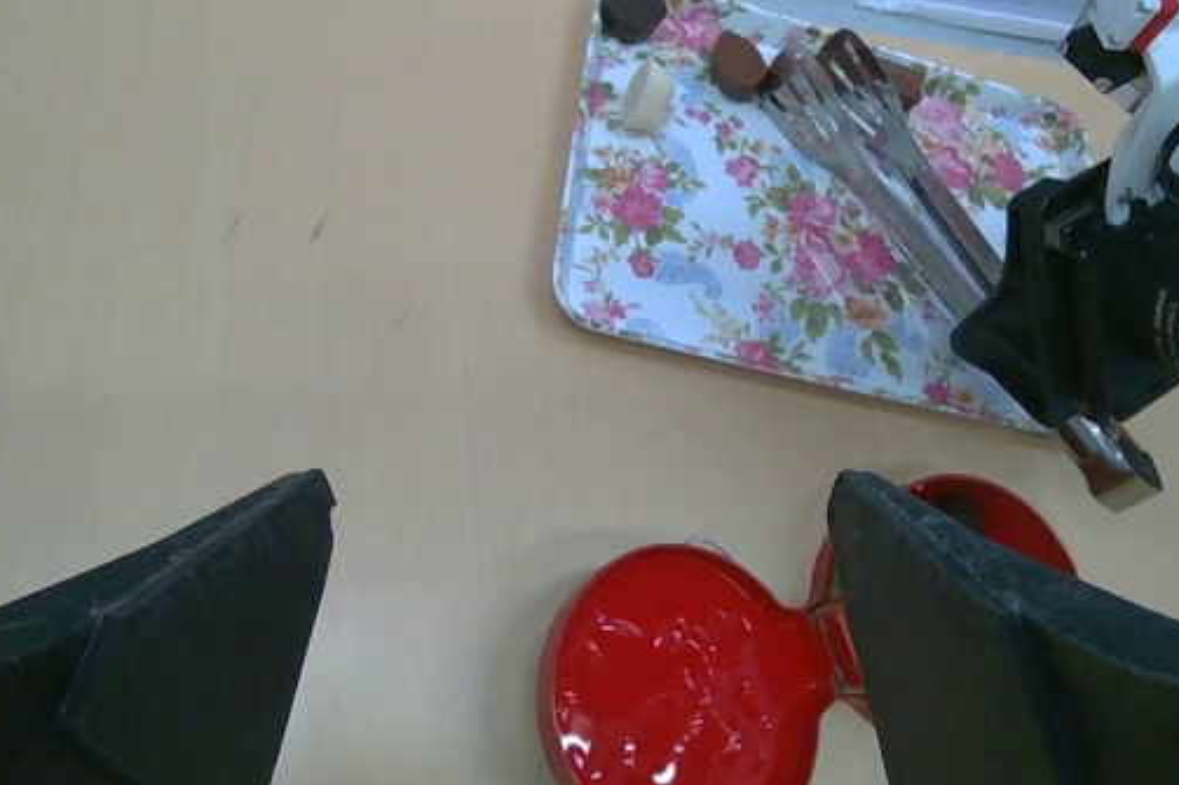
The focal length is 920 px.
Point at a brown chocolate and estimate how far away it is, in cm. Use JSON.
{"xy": [634, 10], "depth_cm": 46.1}
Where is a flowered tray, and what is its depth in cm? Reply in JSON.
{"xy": [711, 244], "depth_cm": 43.8}
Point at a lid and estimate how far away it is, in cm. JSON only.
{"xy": [685, 685], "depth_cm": 33.5}
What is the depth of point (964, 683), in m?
0.099
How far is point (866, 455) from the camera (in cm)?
42.3
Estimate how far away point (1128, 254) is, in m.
0.319
